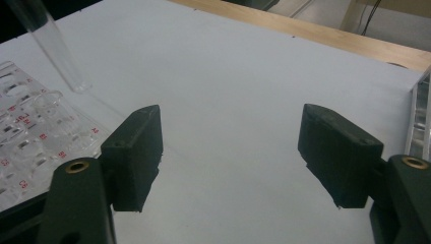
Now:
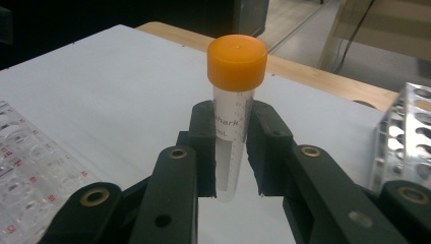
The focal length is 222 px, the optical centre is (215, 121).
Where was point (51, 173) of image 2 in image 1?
[61, 130]
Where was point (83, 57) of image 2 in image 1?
[91, 24]
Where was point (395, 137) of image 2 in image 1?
out of view
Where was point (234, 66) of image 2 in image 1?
moved
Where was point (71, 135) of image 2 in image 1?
[83, 101]
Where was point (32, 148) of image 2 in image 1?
[41, 107]
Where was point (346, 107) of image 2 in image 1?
[376, 68]
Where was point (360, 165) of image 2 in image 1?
[393, 129]
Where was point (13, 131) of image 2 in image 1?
[21, 91]
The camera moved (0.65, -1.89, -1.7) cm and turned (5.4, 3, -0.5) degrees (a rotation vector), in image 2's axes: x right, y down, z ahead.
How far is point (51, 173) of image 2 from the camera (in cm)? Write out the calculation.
Match in image 1: (61, 130)
Lens distortion: small
With the camera's turn undone = (61, 130) rotated by (-5.4, -3, 0.5) degrees = (42, 150)
Parallax in y = 150 − 173 = -23 px
Pixels from centre = 150 − 121 = 29 px
Depth = (focal length × move down − pixels from centre × move ahead) ÷ parallax = (222 × (-1.89) − 29 × (-1.7)) ÷ (-23) = (-419.58 − (-49.3)) ÷ (-23) = -370.28 ÷ (-23) = 16.1 cm
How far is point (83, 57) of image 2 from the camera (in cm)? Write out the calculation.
Match in image 1: (91, 24)
Lens distortion: small
With the camera's turn undone = (91, 24) rotated by (-5.4, -3, 0.5) degrees = (81, 44)
Parallax in y = 44 − 57 = -13 px
Pixels from centre = 44 − 121 = -77 px
Depth = (focal length × move down − pixels from centre × move ahead) ÷ parallax = (222 × (-1.89) − (-77) × (-1.7)) ÷ (-13) = (-419.58 − 130.9) ÷ (-13) = -550.48 ÷ (-13) = 42.3 cm
